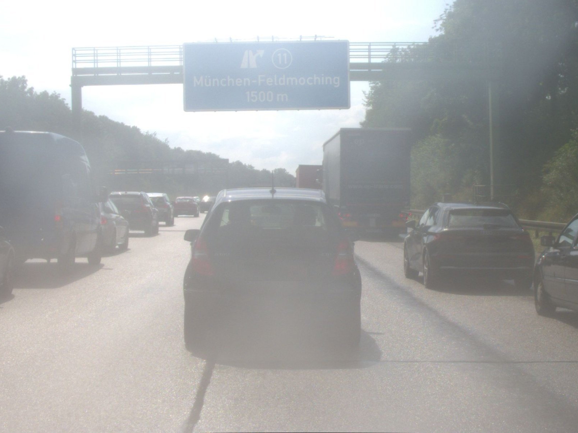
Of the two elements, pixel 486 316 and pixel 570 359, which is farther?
pixel 486 316

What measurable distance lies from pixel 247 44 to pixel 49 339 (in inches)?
1870

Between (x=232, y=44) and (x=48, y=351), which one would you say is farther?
(x=232, y=44)

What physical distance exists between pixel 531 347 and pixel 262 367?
2933mm

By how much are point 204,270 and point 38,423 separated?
371 centimetres

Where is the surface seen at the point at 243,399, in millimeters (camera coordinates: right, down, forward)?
(-336, 1339, 9094)

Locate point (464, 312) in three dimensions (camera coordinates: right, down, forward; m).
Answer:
(2.30, 1.25, 16.21)

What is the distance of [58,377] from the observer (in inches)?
399

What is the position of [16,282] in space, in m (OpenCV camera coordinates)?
(-3.95, 0.95, 17.92)

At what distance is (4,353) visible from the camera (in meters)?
11.7

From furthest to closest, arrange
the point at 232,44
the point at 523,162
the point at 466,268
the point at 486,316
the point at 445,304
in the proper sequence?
the point at 523,162 > the point at 232,44 > the point at 466,268 > the point at 445,304 > the point at 486,316

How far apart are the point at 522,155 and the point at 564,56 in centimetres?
602

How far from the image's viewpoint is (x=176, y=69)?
5975 centimetres

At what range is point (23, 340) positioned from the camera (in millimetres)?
12839

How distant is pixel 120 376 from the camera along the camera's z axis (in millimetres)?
10329

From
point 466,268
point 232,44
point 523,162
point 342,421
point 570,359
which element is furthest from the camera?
point 523,162

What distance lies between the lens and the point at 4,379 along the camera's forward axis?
10.1 metres

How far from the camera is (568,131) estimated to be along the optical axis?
2600 inches

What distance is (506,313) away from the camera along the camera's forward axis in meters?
16.2

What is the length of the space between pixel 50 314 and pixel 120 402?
6.74 meters

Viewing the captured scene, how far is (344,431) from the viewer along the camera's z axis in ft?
26.3

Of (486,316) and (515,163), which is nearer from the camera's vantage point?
(486,316)

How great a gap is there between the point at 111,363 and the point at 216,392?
210 cm
